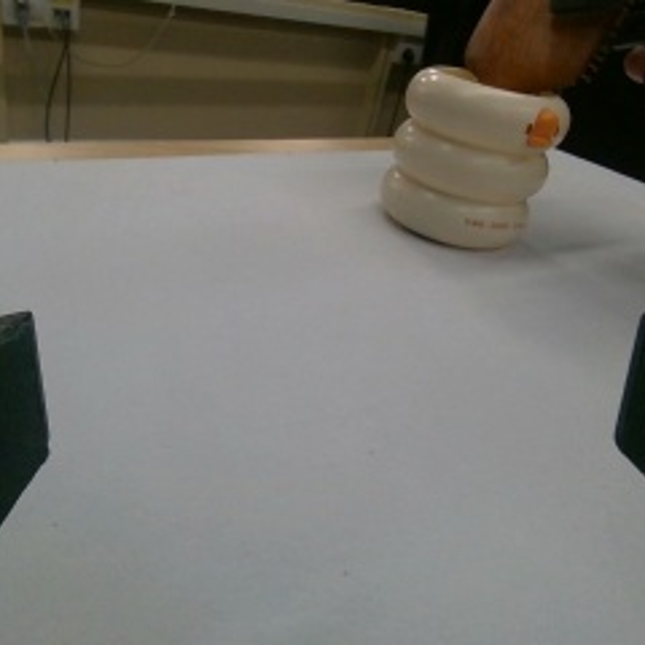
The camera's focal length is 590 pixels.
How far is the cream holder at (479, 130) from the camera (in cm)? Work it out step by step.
Real size ≈ 9.5 cm
Opposite edges: (447, 244), (493, 89)
Size in the image = √((493 − 447)² + (244 − 89)²) = 162 px
Distance = focal length × real size / size in the image = 590 × 9.5 / 162 = 34.6 cm
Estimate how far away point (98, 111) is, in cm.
155.3
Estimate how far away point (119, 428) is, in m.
0.200
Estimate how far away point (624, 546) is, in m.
0.193
